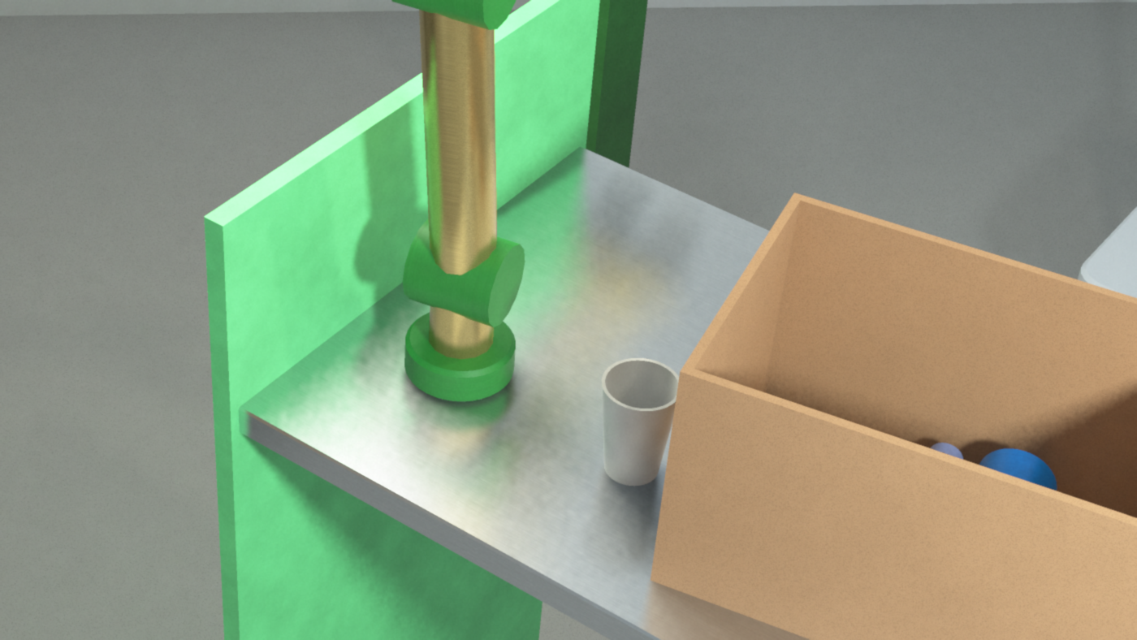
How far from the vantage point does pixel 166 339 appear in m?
3.250

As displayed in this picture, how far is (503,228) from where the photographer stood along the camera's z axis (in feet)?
6.505

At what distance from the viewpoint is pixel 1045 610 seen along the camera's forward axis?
1.475 m

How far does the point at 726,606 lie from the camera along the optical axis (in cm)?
160.9

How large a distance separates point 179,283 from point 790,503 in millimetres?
2024

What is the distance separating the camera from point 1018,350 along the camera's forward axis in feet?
5.469

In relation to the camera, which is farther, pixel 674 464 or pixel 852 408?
pixel 852 408

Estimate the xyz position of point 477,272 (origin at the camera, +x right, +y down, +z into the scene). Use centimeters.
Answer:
(-7.7, -4.0, 170.5)

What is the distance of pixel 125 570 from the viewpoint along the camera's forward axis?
112.35 inches

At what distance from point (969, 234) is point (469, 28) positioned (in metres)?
2.260

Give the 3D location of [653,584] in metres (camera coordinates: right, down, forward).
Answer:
(0.068, 0.212, 1.625)

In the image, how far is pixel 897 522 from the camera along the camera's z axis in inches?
58.52

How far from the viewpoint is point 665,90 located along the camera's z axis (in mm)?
3937

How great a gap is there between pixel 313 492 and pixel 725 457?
0.547 meters

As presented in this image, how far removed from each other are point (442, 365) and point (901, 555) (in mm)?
460

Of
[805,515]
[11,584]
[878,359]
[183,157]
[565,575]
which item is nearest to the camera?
[805,515]

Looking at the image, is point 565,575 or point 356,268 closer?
point 565,575
